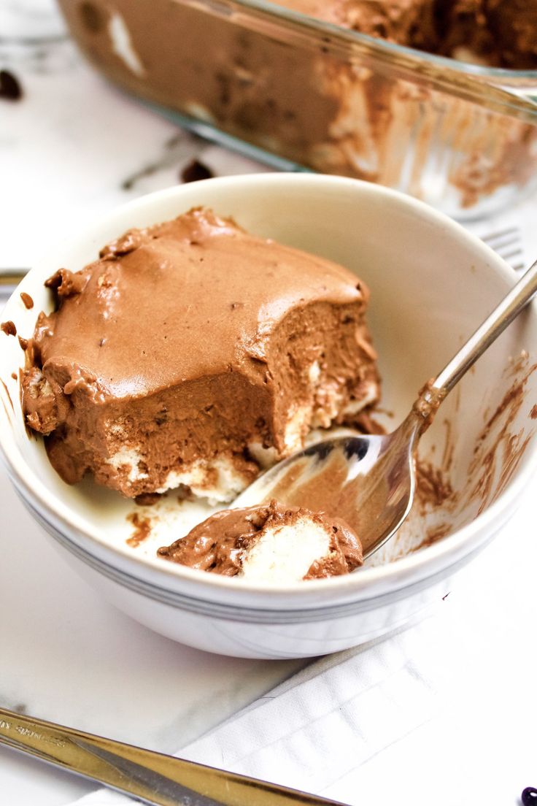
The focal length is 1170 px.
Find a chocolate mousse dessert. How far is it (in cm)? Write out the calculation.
Location: (195, 358)
Edge pixels: (22, 397), (365, 323)
Span in the image = √((365 - 22)² + (397 - 323)²) = 351 px
Physical span ≈ 8.3 cm
Distance from the camera = focal length × physical span / span in the image = 1170 × 8.3 / 351 = 27.7 cm
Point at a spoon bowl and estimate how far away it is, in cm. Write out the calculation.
Location: (348, 482)
Edge pixels: (235, 500), (414, 475)
Span in the image = √((414 - 235)² + (500 - 475)²) = 181 px
Physical span ≈ 4.3 cm
Distance from the camera = focal length × physical span / span in the image = 1170 × 4.3 / 181 = 27.8 cm
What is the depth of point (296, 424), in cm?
29.4
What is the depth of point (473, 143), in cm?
34.1
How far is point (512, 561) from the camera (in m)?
0.274
